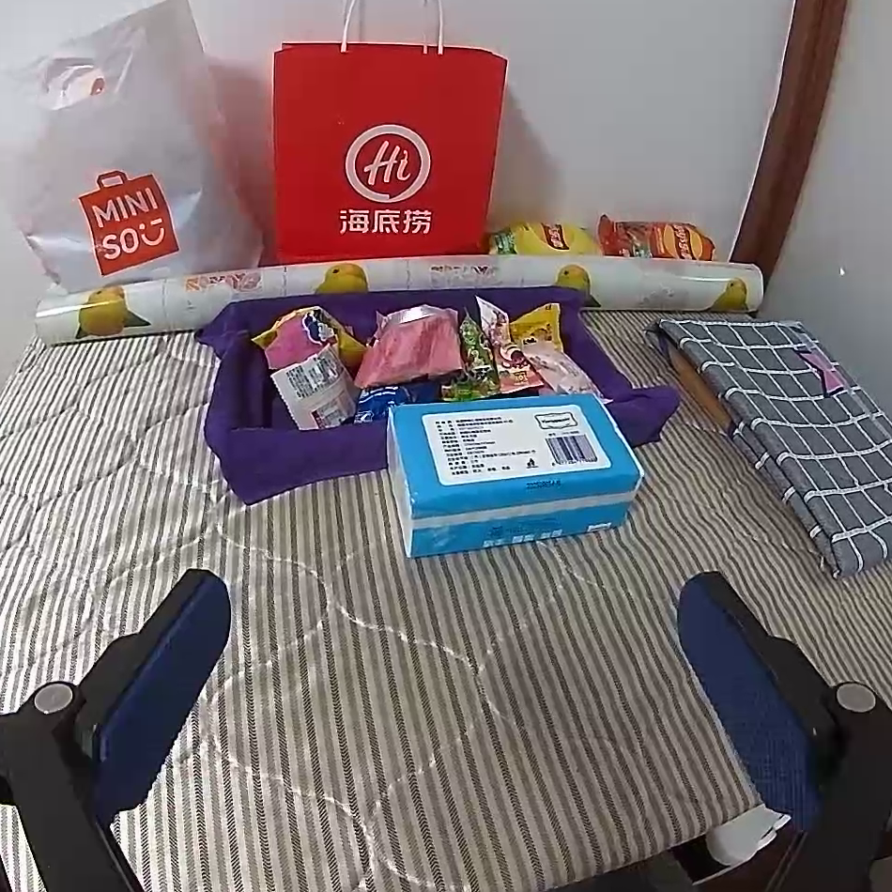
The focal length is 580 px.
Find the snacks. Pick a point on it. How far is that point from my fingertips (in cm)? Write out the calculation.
Where the fingertips would meet: at (451, 564), depth ≈ 13.1 cm
Snacks: at (426, 355), depth ≈ 45.0 cm
Ahead = object depth - fingertip depth = 45.0 - 13.1 = 31.9 cm
Right of the fingertips ≈ -2.0 cm
Down from the fingertips ≈ -8.1 cm
Distance = √(ahead² + right² + down²) = √(31.9² + (-2.0)² + (-8.1)²) = 33.0 cm
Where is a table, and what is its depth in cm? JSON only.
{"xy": [370, 684], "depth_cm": 29.2}
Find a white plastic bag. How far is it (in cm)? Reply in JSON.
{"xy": [126, 158], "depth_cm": 43.2}
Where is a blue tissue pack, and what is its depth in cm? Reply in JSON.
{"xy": [511, 477], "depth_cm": 34.8}
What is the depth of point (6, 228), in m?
0.551
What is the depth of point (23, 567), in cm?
30.7
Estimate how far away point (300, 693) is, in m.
0.282
